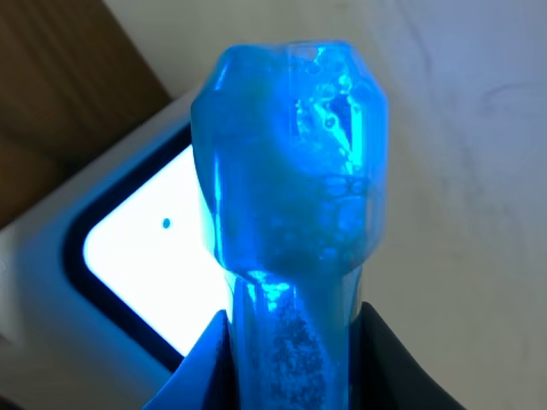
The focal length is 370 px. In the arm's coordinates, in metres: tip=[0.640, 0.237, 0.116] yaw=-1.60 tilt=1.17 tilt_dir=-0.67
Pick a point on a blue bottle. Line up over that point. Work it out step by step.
Blue bottle: pixel (290, 112)
Spot straight below the gripper: (178, 341)
Error right in the image ~ -0.034 m, ignoring height (the point only appears right of the landing spot because of the viewpoint)
Error up in the image ~ 0.038 m
Image right, in the arm's axes = (cos(yaw), sin(yaw)) = (cos(-1.60), sin(-1.60)) = (-0.029, -1.000)
Image up, in the arm's axes = (-sin(yaw), cos(yaw)) = (1.000, -0.029)
Move = error right * image right + error up * image up = -0.034 * (-0.029, -1.000) + 0.038 * (1.000, -0.029) = (0.039, 0.033) m
New position = tip + move = (0.640, 0.237) + (0.039, 0.033) = (0.679, 0.270) m
Distance to move = sqrt(0.039**2 + 0.033**2) = 0.051 m
Already lined up (within 0.02 m)? 0.051 >= 0.02, so no
